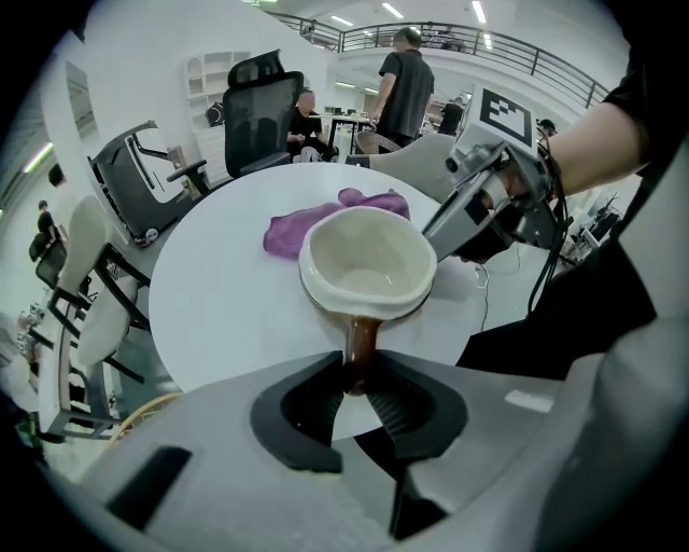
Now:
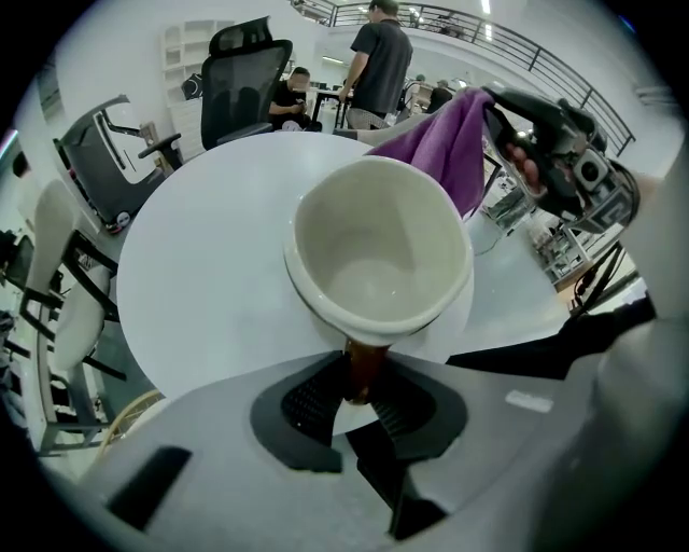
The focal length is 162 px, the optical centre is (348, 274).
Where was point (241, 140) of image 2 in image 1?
[262, 171]
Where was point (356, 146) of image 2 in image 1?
[367, 173]
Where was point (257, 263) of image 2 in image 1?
[277, 281]
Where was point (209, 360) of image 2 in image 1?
[230, 361]
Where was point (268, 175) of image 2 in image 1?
[287, 203]
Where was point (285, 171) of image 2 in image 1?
[302, 200]
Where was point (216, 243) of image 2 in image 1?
[242, 262]
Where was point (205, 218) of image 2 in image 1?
[232, 241]
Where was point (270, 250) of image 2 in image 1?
[288, 270]
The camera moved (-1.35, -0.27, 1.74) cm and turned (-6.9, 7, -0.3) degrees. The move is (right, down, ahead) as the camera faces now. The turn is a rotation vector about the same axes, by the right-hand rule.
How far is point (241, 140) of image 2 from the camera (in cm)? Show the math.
In image 1: (262, 171)
Lens distortion: too large to triangulate
Depth by eye: about 25.3 cm
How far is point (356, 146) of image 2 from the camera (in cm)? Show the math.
In image 1: (367, 173)
Lens distortion: too large to triangulate
Depth by eye: about 30.9 cm
